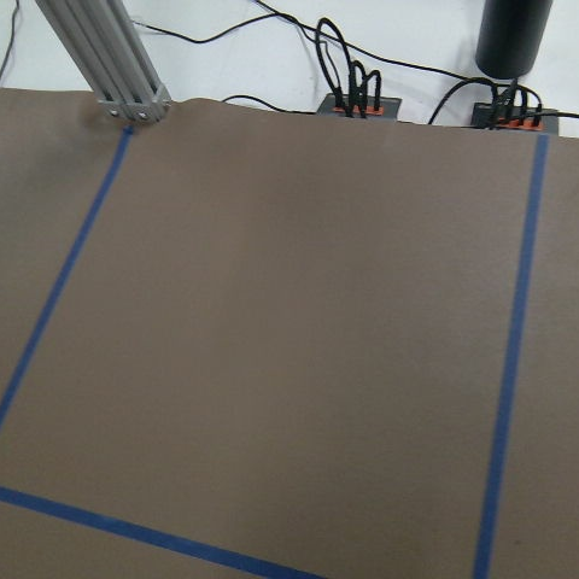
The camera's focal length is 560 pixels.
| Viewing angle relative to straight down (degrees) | 26 |
